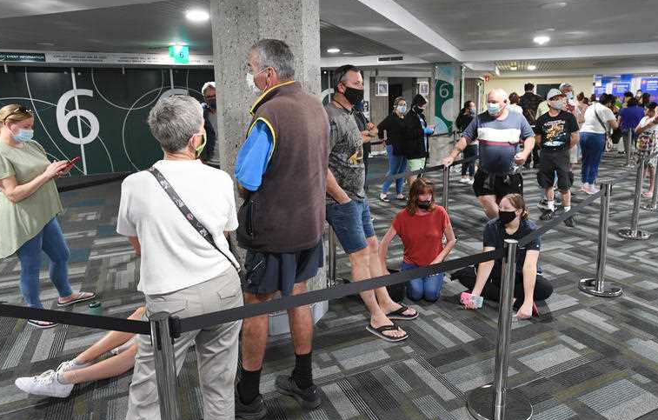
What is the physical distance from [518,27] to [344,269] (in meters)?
6.00

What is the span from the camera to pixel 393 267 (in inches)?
176

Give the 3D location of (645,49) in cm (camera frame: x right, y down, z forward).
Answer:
(693, -352, 1034)

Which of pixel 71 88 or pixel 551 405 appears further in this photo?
pixel 71 88

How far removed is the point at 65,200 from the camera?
8.36 metres

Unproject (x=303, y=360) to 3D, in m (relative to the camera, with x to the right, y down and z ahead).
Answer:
(-0.12, 0.74, 2.37)

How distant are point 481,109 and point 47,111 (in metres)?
19.4

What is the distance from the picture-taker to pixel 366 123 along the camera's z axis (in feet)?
11.2

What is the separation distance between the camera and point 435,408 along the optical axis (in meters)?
2.38

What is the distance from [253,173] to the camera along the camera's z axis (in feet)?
6.33

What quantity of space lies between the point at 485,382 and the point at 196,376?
1.59 meters

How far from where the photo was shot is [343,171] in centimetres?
279

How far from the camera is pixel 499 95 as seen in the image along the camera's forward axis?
181 inches

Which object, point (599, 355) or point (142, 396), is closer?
point (142, 396)

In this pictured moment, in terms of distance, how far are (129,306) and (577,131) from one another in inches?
207

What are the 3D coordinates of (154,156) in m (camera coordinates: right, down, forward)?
(-4.53, -1.38, 12.43)

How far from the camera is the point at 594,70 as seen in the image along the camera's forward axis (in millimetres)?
19563

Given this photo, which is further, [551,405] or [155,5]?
[155,5]

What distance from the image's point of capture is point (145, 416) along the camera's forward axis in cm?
170

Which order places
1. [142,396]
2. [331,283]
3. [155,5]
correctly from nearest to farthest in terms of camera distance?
[142,396], [331,283], [155,5]

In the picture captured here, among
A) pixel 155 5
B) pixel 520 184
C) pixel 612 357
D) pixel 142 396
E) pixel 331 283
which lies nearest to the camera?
pixel 142 396

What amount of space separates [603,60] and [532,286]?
13140 mm

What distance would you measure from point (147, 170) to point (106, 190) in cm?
860
